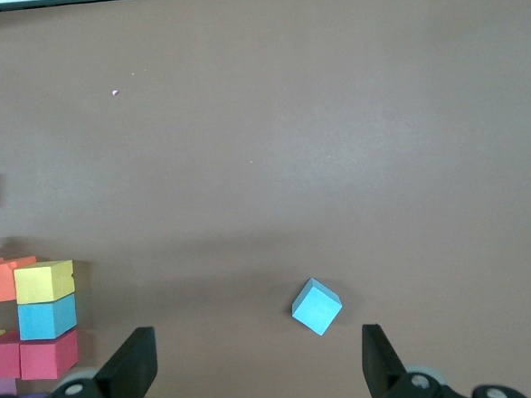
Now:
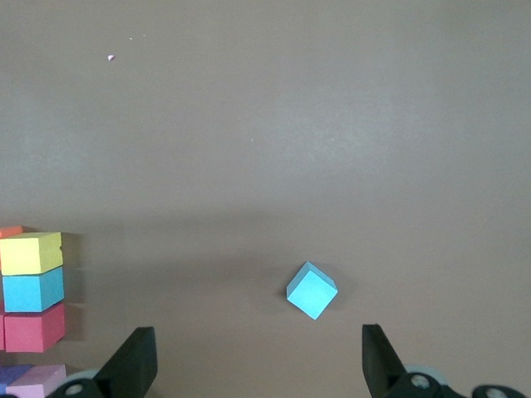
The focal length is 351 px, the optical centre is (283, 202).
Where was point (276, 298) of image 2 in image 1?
[281, 316]
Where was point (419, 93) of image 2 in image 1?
[410, 107]
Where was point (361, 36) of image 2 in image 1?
[350, 57]
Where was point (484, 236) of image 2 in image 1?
[487, 244]
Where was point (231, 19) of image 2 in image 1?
[225, 49]
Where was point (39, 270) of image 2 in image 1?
[52, 298]
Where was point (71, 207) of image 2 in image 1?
[82, 235]
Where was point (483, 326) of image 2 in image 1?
[494, 336]
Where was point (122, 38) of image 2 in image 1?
[125, 74]
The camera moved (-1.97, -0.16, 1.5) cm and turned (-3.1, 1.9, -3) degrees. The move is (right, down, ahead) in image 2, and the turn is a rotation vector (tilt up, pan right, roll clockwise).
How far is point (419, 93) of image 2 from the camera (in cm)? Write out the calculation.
Same point in image 1: (410, 107)
Lens distortion: small
Corrected for the turn = (410, 107) rotated by (3.1, -1.9, 3) degrees = (404, 94)
Disparity in x = 404 - 419 = -15 px
Pixels from centre = 404 - 283 = 121 px
Depth = (focal length * move right - pixels from centre * move ahead) / disparity = (351 * (-1.97) - 121 * 1.5) / (-15) = (-691.47 - 181.5) / (-15) = -872.97 / (-15) = 58.2 cm
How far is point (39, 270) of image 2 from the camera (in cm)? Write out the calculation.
Same point in image 1: (52, 298)
Lens distortion: small
Corrected for the turn = (52, 298) rotated by (3.1, -1.9, 3) degrees = (34, 267)
Disparity in x = 34 - 39 = -5 px, too small to triangulate
Depth ≈ 55.2 cm
